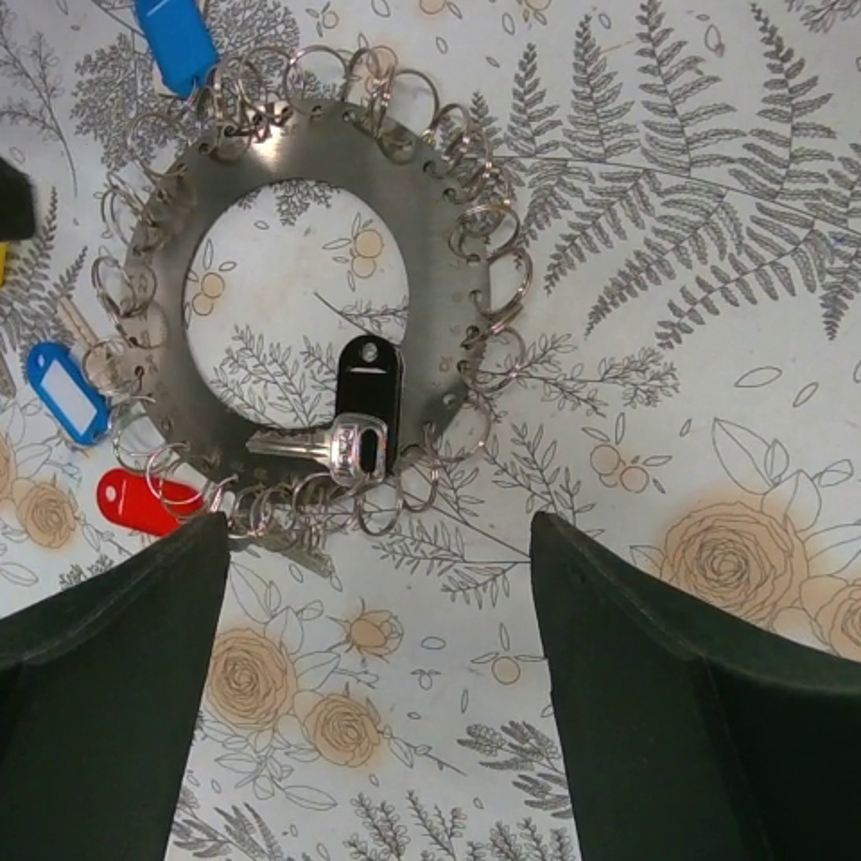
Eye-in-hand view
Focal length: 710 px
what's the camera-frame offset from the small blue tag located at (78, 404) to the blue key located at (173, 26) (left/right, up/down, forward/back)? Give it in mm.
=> 44 mm to the right, 134 mm up and 26 mm back
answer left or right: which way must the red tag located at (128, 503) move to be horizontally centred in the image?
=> Right
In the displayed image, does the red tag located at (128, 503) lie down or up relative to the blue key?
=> Down
